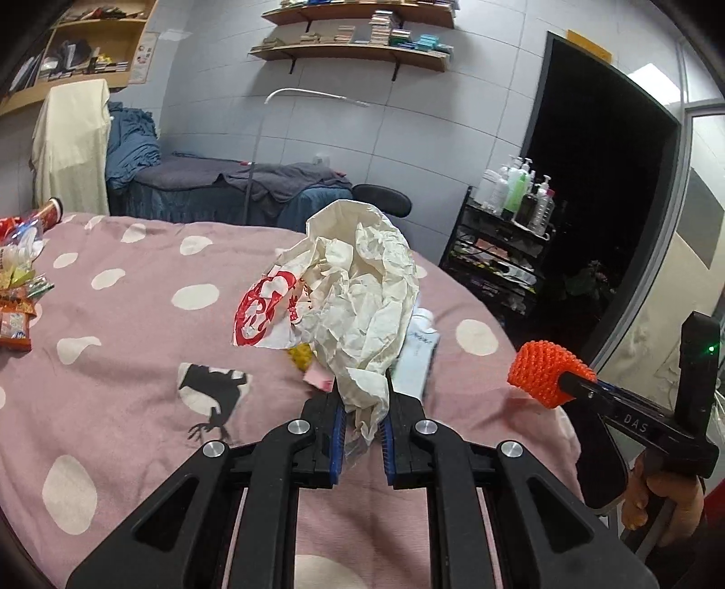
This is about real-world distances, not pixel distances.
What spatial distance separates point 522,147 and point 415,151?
565 mm

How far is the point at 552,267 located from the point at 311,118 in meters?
2.566

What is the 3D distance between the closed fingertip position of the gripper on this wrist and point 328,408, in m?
0.041

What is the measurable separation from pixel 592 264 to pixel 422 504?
2.816m

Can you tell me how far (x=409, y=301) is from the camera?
13.2cm

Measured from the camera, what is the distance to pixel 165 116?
172.0cm

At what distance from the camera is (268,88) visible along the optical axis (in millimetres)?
1353

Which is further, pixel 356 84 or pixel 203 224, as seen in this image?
pixel 356 84

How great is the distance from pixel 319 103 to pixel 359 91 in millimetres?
258

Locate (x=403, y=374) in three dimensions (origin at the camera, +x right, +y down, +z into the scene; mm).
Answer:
(33, 58, 226)

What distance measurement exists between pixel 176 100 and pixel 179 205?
5.829 feet

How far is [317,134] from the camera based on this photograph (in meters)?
1.404

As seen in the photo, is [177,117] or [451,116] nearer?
[451,116]

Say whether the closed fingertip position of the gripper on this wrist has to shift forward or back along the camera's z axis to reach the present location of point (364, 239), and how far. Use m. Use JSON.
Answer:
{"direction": "forward", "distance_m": 0.030}

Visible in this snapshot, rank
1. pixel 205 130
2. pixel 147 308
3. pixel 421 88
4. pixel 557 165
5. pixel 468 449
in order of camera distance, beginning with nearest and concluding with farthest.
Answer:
pixel 468 449 < pixel 147 308 < pixel 421 88 < pixel 557 165 < pixel 205 130

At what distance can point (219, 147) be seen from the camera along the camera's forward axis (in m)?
1.661

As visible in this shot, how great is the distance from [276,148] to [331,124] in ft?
1.364

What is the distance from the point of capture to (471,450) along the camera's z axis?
0.070 metres

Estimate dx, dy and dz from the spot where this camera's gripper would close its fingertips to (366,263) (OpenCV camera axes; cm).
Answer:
(0.2, -5.7, 2.3)

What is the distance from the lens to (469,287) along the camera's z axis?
83.8cm

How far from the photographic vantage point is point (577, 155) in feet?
3.974

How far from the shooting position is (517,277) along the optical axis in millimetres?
792

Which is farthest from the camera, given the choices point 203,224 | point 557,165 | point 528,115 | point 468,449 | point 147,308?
point 557,165

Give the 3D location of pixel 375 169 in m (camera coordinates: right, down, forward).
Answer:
(0.065, -0.727, 1.386)

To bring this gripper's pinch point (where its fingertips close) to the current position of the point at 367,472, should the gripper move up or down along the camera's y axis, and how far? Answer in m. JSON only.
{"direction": "down", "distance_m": 0.086}

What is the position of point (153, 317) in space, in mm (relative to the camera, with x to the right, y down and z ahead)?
(-261, 17, 274)

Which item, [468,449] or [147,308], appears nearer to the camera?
[468,449]
